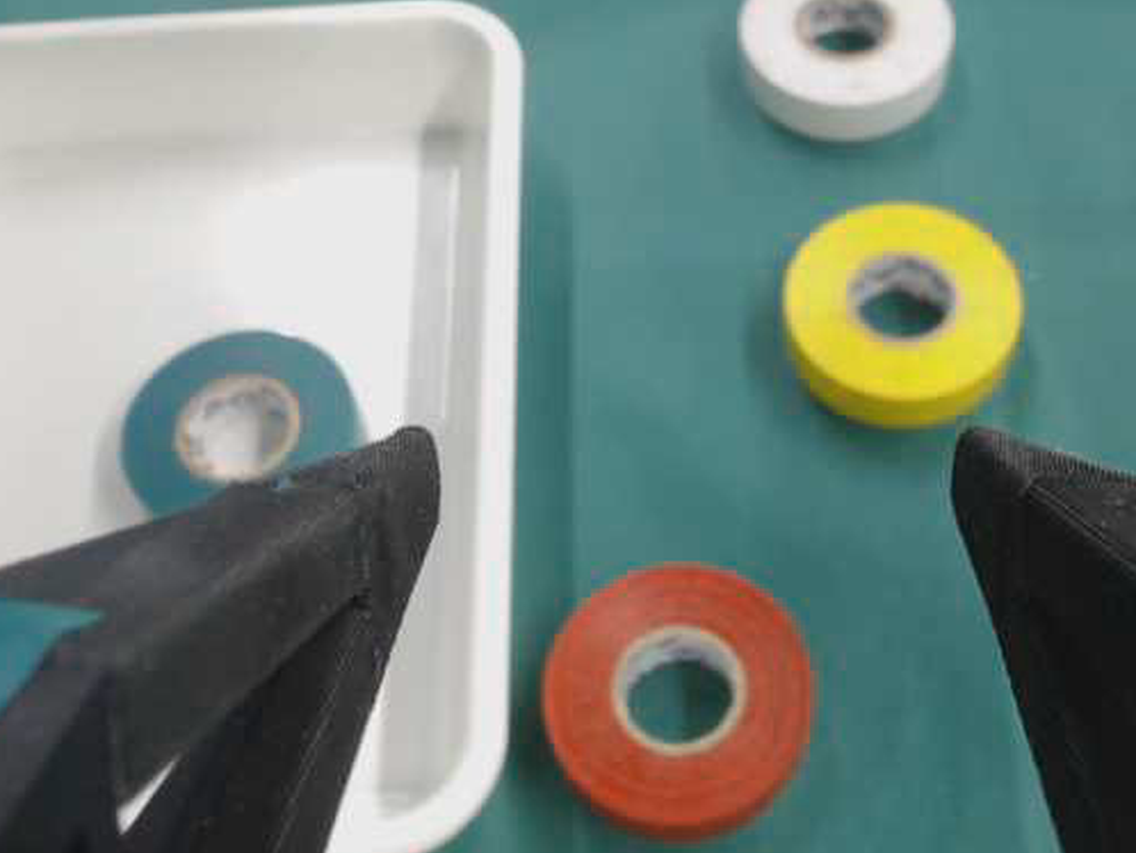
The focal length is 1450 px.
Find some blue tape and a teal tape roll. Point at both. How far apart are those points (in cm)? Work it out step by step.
Blue tape: at (302, 368), depth ~ 45.7 cm
Teal tape roll: at (252, 404), depth ~ 46.1 cm
Gap in the image plane ~ 2.1 cm
Depth gap = 46.1 - 45.7 = 0.4 cm
Total distance = sqrt(gap in the image plane**2 + depth gap**2) = sqrt(2.1**2 + 0.4**2) = 2.1 cm
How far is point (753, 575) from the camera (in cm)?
43.7
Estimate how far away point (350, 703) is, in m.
0.139
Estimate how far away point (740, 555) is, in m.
0.441
